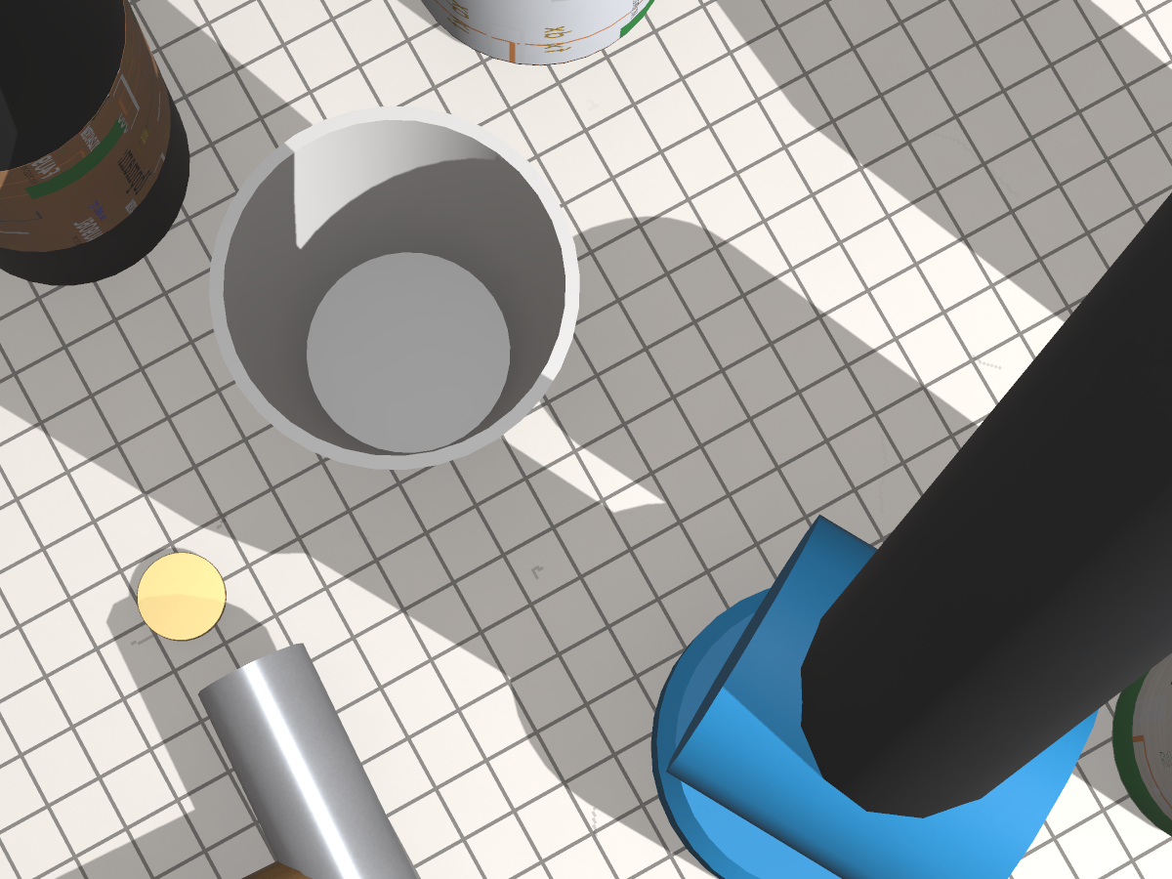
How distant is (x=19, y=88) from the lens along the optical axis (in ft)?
1.74

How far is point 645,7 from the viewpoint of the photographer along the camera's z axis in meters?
0.68

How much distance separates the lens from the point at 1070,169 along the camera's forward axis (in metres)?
0.69

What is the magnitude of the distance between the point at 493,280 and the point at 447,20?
0.06 m

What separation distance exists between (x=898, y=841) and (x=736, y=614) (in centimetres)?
13.6

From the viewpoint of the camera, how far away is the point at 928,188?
0.68m

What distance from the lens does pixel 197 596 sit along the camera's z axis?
0.66 meters

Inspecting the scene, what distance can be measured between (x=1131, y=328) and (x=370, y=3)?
15.12 inches

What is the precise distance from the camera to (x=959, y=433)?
2.218 feet

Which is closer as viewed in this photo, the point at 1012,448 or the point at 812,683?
the point at 1012,448

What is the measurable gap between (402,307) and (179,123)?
6.8 cm

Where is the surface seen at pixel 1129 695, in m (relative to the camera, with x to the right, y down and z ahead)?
(0.126, 0.060, 0.651)

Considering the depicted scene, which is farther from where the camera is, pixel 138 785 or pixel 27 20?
pixel 138 785

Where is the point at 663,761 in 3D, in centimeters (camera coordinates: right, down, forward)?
(1.7, 7.2, 63.1)

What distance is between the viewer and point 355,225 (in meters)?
0.65

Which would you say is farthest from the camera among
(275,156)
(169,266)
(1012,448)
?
(169,266)

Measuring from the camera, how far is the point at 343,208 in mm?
637
